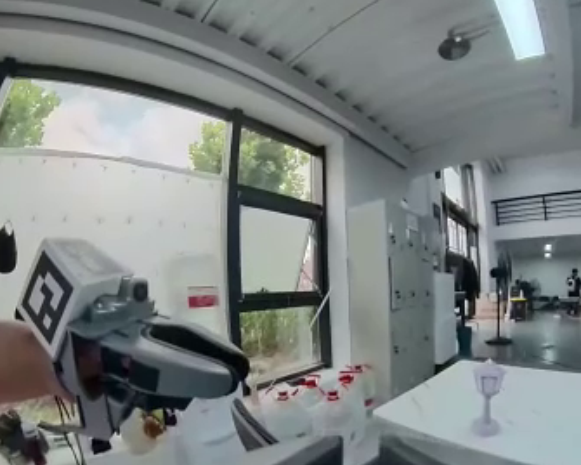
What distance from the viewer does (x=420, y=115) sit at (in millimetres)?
2525

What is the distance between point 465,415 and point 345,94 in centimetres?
262.4

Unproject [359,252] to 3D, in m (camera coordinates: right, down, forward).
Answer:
(0.578, 0.155, 2.162)

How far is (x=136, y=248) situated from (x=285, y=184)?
133.3 cm

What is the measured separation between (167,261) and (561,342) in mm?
4565

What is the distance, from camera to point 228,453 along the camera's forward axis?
103.3 centimetres

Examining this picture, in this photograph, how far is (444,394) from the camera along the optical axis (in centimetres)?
64.3

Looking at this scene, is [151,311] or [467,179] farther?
[467,179]

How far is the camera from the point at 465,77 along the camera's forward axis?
188.2cm

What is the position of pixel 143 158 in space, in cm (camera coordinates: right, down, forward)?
(-99.3, -52.0, 178.4)

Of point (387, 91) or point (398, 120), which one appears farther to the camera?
point (398, 120)

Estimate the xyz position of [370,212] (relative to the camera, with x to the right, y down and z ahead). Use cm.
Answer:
(64.5, -18.1, 212.7)

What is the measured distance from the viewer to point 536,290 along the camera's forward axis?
334.8 centimetres

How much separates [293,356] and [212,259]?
52.76 inches

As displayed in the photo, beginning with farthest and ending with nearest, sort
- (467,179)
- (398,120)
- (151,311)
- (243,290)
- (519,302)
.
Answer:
(467,179) → (519,302) → (398,120) → (243,290) → (151,311)

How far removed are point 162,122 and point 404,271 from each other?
2.179 metres

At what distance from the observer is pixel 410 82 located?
211.6 centimetres

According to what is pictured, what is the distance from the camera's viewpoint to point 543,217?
337.8 cm

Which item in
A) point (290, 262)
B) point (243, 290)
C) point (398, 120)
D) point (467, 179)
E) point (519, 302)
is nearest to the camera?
point (243, 290)

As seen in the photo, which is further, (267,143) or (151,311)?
(267,143)

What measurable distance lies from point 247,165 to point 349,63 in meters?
1.156

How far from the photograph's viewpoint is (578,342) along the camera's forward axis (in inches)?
78.08

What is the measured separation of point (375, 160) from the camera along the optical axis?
285.1cm
